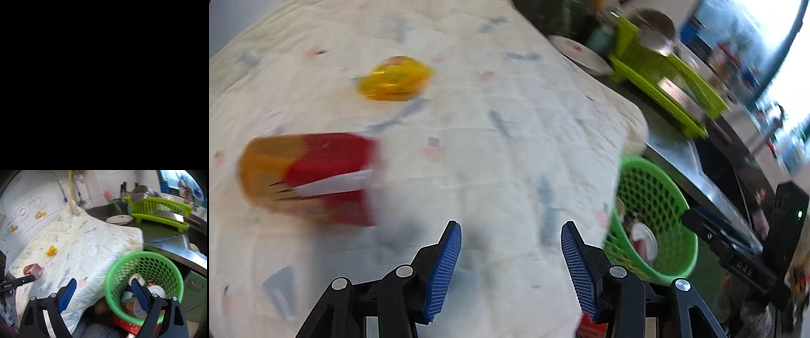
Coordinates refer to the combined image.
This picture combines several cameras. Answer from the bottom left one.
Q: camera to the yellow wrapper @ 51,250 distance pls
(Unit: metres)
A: Around 0.370 m.
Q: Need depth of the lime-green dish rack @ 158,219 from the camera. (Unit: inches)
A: Around 12.7 in.
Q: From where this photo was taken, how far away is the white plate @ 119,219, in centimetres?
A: Around 52.1 cm.
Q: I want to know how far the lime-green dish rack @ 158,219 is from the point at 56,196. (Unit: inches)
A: Around 29.1 in.
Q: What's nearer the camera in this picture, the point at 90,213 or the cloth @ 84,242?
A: The cloth @ 84,242.
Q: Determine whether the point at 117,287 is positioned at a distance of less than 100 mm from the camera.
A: No.
